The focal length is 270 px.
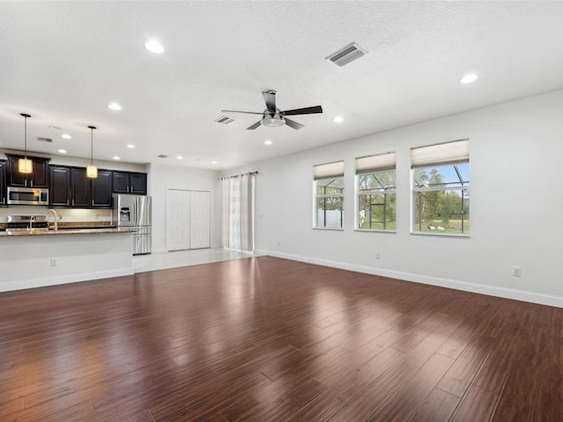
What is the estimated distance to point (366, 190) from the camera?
5.85 meters

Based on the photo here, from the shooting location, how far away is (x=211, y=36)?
2.49 m

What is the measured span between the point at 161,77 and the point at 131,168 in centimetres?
637

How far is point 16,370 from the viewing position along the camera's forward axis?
217 centimetres

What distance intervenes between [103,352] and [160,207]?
6.90m

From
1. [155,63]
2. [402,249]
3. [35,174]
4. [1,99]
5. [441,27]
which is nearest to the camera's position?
[441,27]

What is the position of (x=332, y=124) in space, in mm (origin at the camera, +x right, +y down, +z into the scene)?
(919, -1562, 4941)

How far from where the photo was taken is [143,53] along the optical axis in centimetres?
277

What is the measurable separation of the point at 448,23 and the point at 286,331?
3.24 metres

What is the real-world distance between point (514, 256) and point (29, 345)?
5.93 m

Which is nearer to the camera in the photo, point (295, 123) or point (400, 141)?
point (295, 123)

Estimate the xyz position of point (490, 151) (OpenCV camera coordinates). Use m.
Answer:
(3.16, -0.91, 4.15)

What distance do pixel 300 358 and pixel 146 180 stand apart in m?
8.19

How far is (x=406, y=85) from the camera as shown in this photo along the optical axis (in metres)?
3.45

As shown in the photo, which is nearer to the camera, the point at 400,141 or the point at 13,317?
the point at 13,317

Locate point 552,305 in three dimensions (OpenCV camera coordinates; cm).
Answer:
(359, 125, 364)

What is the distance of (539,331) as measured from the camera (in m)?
2.90

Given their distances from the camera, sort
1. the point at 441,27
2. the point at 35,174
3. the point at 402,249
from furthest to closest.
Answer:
the point at 35,174 → the point at 402,249 → the point at 441,27

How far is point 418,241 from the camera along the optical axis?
493 centimetres

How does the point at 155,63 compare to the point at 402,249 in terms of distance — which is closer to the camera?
the point at 155,63

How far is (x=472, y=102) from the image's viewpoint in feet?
13.1

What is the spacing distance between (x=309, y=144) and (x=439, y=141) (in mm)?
2704

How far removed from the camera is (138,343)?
263 cm
